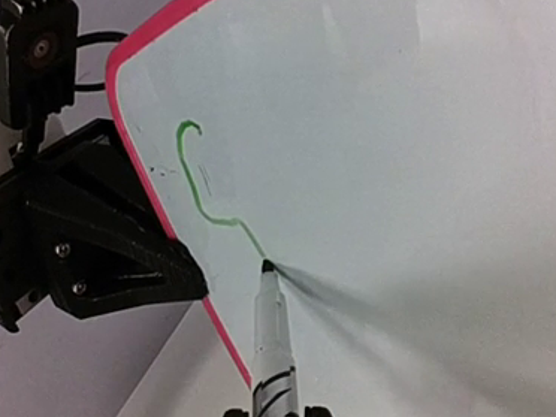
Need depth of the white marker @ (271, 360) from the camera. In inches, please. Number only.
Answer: 4.4
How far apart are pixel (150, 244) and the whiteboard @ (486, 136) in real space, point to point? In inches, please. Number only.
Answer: 5.7
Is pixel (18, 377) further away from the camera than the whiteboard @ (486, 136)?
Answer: yes
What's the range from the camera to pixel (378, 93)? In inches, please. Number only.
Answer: 3.3
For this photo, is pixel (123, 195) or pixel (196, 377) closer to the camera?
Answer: pixel (123, 195)
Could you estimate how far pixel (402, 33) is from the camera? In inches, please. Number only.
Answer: 2.9
